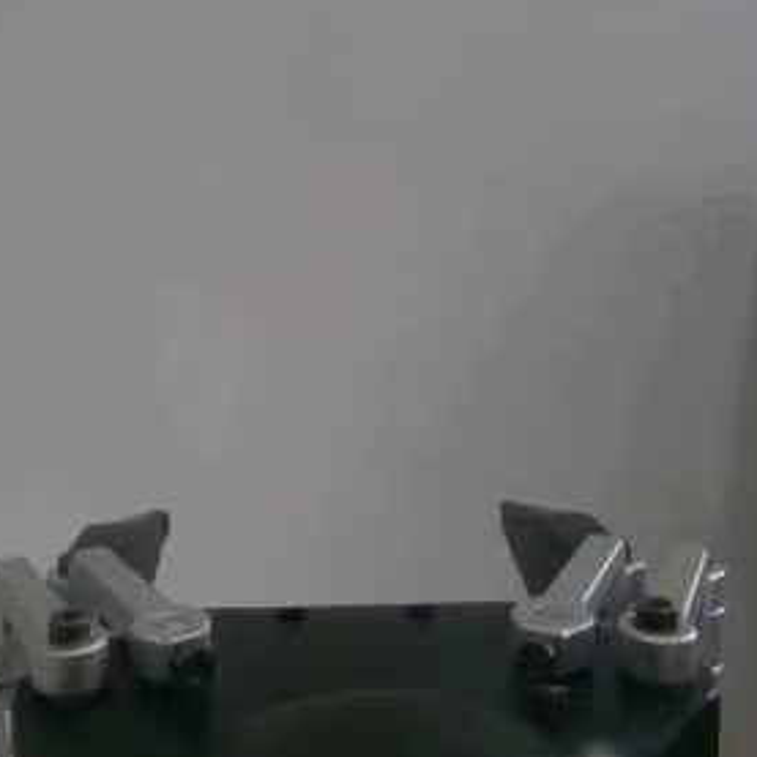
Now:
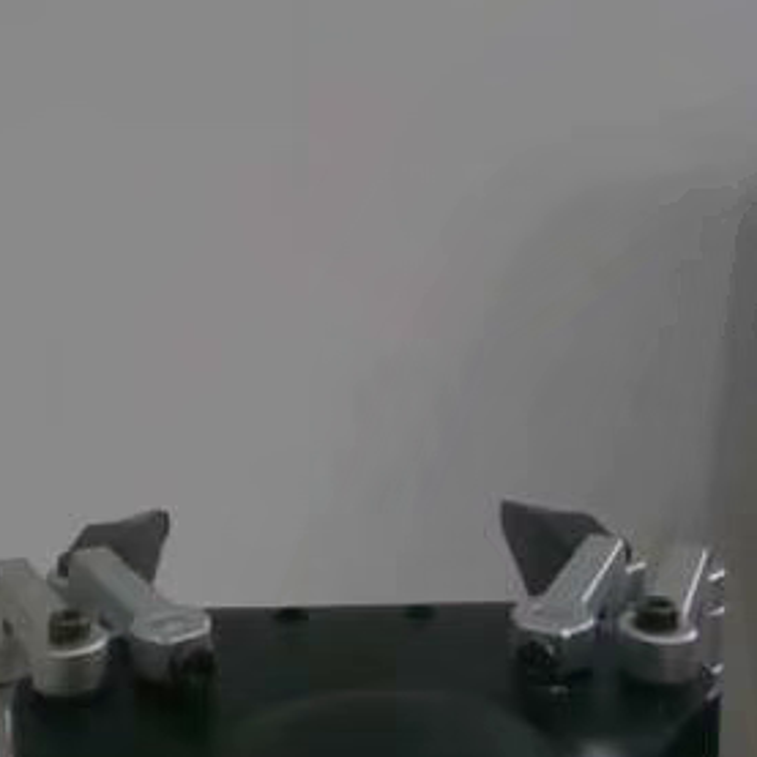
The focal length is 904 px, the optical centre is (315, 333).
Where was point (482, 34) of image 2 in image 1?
[512, 41]
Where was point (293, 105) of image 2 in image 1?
[327, 107]
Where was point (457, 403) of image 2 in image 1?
[479, 400]
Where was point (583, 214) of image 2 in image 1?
[607, 219]
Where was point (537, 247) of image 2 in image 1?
[561, 250]
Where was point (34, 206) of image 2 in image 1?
[76, 200]
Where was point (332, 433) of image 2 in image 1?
[356, 425]
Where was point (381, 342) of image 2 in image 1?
[406, 339]
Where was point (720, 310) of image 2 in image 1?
[740, 316]
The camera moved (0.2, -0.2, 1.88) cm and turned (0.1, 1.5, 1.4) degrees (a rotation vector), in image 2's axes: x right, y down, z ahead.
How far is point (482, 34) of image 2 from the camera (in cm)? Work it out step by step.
Same point in image 1: (512, 41)
Lens distortion: small
Without the rotation = (512, 41) rotated by (-0.1, -1.5, -1.4) degrees = (480, 40)
Disparity in y = 40 − 34 = 6 px, too small to triangulate
Depth by eye ≈ 60.0 cm
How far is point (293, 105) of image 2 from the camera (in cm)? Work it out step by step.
Same point in image 1: (327, 107)
Lens distortion: small
Without the rotation = (327, 107) rotated by (-0.1, -1.5, -1.4) degrees = (298, 109)
Disparity in x = 298 − 293 = 5 px, too small to triangulate
Depth by eye ≈ 56.4 cm
